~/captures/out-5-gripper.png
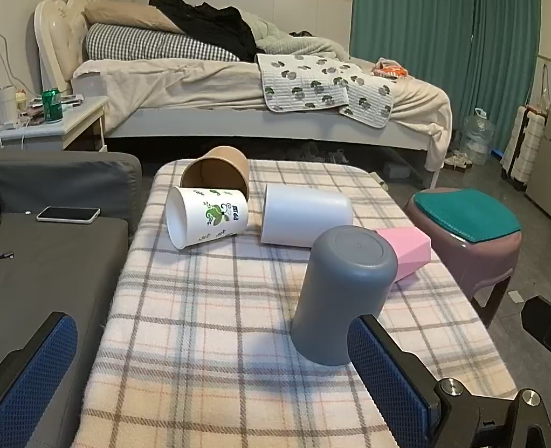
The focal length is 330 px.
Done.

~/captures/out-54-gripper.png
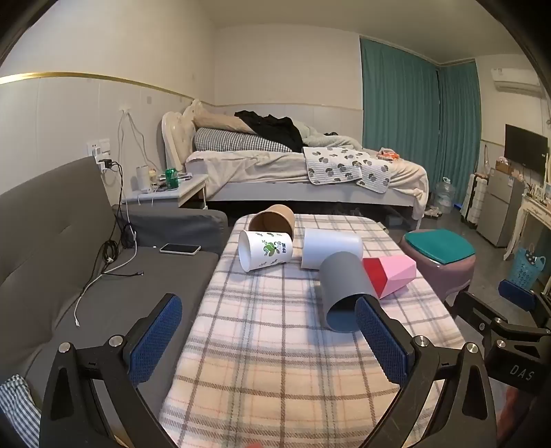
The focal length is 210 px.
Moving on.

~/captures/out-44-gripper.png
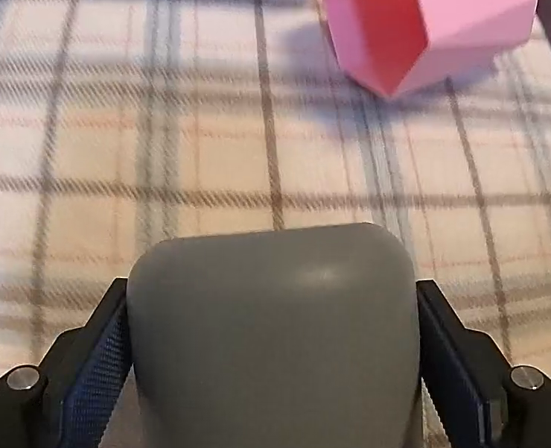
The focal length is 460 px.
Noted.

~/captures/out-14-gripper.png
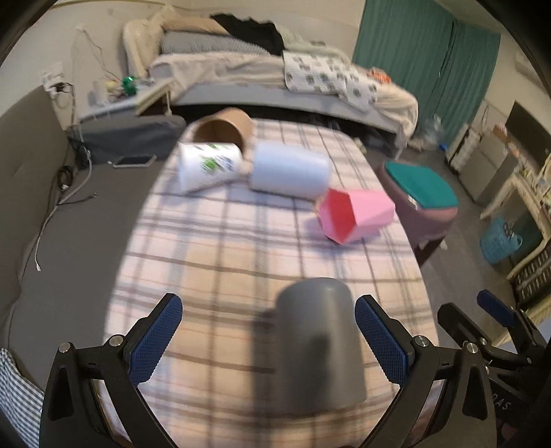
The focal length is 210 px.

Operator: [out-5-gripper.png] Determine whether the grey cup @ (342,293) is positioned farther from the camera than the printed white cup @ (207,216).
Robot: no
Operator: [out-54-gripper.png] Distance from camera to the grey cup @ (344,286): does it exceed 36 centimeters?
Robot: no
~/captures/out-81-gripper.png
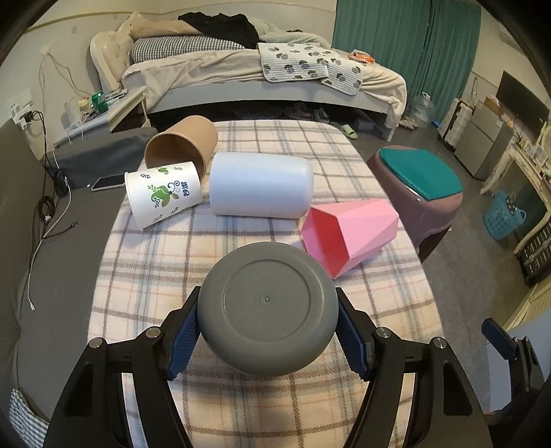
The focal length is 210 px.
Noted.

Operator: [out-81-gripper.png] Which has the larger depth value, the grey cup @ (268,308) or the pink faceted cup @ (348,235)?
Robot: The pink faceted cup is further.
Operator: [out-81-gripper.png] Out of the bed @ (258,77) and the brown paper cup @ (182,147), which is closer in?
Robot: The brown paper cup is nearer.
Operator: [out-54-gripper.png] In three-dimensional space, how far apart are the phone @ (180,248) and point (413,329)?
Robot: Estimated: 81.1 centimeters.
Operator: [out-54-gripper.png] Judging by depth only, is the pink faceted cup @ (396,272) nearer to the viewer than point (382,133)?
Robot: yes
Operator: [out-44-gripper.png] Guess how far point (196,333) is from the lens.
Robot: Depth: 8.7 centimeters.
